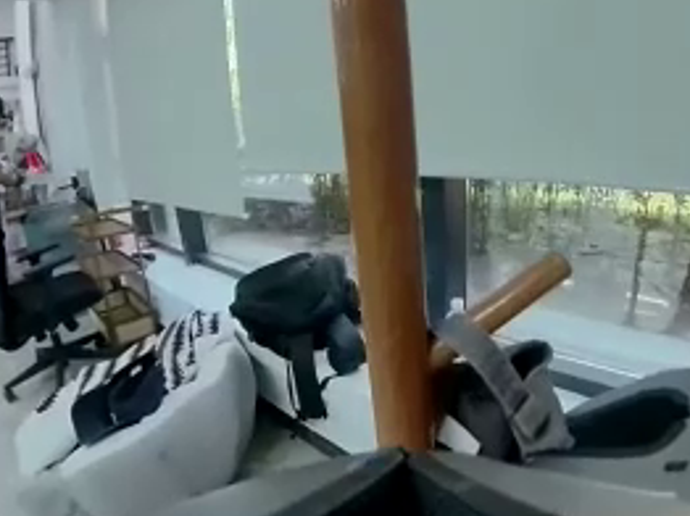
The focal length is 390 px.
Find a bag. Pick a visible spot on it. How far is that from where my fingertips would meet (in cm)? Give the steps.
Where the fingertips would meet: pixel (418, 440), depth ≈ 11.0 cm
Bag: pixel (298, 306), depth ≈ 112.6 cm
Ahead = object depth − fingertip depth = 112.6 − 11.0 = 101.6 cm
Right of the fingertips ≈ -27.6 cm
Down from the fingertips ≈ 8.6 cm
Straight-line distance = √(ahead² + right² + down²) = √(101.6² + (-27.6)² + 8.6²) = 105.6 cm
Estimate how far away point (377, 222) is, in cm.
16.3
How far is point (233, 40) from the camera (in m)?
1.319
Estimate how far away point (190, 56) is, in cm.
152.6
